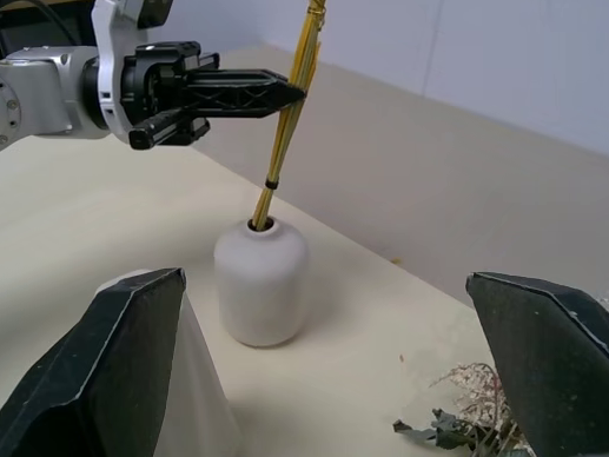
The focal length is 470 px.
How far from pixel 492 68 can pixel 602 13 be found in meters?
0.154

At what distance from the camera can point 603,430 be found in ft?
0.209

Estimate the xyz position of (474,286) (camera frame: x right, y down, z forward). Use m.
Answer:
(0.037, 0.013, 0.104)

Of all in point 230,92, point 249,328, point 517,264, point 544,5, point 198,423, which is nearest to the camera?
point 198,423

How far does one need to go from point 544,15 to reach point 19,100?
0.655 metres

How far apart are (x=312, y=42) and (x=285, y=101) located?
37 mm

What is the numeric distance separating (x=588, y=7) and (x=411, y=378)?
548mm

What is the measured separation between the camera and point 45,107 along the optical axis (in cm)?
29.8

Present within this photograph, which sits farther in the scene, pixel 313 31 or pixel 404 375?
pixel 404 375

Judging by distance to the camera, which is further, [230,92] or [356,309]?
[356,309]

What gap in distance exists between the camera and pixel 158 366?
8.4 centimetres

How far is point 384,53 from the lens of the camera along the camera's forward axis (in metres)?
0.841

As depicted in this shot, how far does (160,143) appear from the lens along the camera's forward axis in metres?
0.280

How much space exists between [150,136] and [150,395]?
0.209 meters

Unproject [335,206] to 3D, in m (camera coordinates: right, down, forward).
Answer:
(0.034, -0.025, 0.530)

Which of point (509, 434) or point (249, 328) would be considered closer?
point (509, 434)

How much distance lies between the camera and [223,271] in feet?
1.092

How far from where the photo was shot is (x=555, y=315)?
0.242 feet

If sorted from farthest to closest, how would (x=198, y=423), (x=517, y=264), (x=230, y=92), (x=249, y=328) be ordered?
(x=517, y=264)
(x=249, y=328)
(x=230, y=92)
(x=198, y=423)

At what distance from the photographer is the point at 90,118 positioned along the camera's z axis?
311 mm

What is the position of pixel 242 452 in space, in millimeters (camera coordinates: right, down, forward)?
(-40, 144, 295)

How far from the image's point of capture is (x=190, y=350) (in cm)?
21.1

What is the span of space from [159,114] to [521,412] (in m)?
0.258
